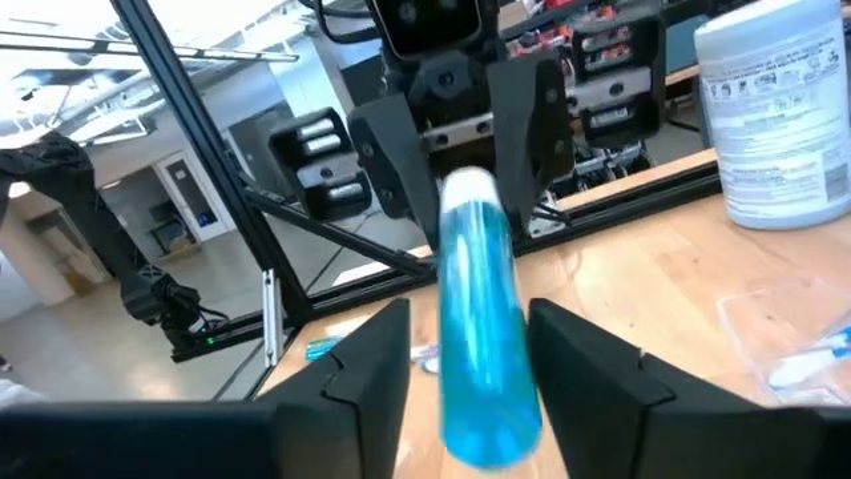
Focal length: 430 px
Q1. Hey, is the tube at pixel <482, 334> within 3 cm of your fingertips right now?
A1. yes

